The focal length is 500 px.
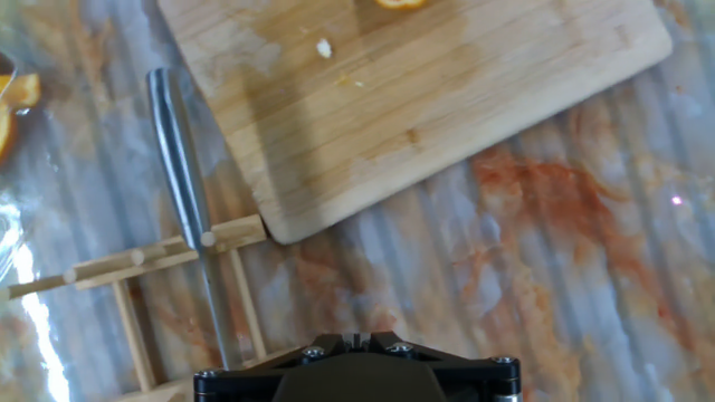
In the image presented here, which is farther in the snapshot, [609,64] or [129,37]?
[129,37]

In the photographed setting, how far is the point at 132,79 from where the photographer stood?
41.4cm

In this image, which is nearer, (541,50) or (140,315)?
(541,50)

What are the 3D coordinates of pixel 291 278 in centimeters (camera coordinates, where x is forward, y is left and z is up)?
(41.0, 5.8, -5.7)

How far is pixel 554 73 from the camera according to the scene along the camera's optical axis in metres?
0.382

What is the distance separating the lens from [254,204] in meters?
0.409

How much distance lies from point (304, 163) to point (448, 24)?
0.502ft

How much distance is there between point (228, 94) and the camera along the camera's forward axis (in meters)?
0.393

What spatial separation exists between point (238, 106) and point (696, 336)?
401 mm

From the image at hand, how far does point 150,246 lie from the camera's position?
15.87 inches

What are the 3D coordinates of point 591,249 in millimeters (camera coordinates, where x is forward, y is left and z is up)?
(399, -181, -33)

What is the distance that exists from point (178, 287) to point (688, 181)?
0.415 m

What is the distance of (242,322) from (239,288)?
28mm

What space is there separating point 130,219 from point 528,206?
323mm

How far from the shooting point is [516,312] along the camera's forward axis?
0.402m

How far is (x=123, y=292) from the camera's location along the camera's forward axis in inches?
16.14

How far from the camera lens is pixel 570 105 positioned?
38.4 cm

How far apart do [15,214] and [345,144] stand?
0.927 feet

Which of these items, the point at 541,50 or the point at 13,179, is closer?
the point at 541,50

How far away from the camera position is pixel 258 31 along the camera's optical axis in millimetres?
392

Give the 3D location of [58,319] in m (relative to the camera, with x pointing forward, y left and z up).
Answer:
(0.419, 0.251, -0.093)
